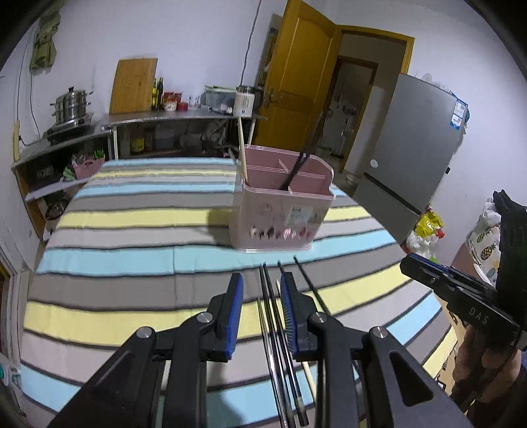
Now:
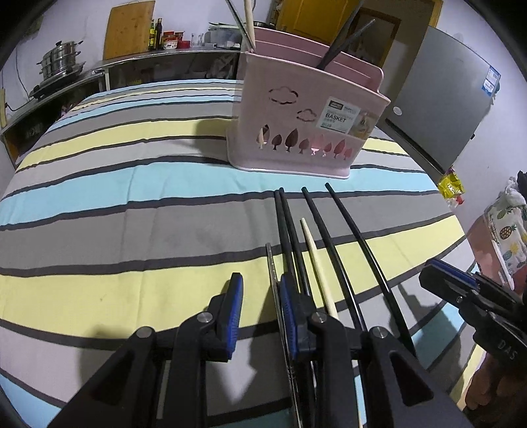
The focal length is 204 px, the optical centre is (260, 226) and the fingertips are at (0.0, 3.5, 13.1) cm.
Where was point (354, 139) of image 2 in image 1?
[312, 225]
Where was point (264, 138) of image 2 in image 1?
[253, 233]
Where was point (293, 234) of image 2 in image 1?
[271, 290]
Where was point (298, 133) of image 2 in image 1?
[274, 229]
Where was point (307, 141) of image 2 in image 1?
[280, 233]
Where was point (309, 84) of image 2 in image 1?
[278, 200]
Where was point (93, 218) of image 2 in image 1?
[152, 280]
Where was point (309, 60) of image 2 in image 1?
[280, 176]
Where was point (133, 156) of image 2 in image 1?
[169, 239]
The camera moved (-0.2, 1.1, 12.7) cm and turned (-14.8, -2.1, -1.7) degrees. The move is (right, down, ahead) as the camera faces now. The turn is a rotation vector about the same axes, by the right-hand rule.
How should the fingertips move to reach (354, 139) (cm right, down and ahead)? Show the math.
Match in image 1: (312, 225)
Lens distortion: too large to triangulate
Estimated depth: about 18.0 cm
Right of the camera: about 9.7 cm
Down from the camera: about -9.0 cm
Offset = (right, down, depth) - fingertips = (9.7, -9.0, 18.0) - (0.0, 3.5, 13.1) = (9.7, -12.5, 4.9) cm
Would closing now pinch that exact spot? no
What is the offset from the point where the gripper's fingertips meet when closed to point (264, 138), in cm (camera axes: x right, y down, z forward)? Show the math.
Match in image 1: (253, 233)
Lens distortion: too large to triangulate
Estimated depth: about 17.0 cm
Right of the camera: about 0.3 cm
Down from the camera: about -7.9 cm
Offset = (right, down, depth) - fingertips = (0.3, -7.9, 17.0) - (0.0, 3.5, 13.1) = (0.3, -11.4, 3.9) cm
Would closing now pinch that exact spot? no
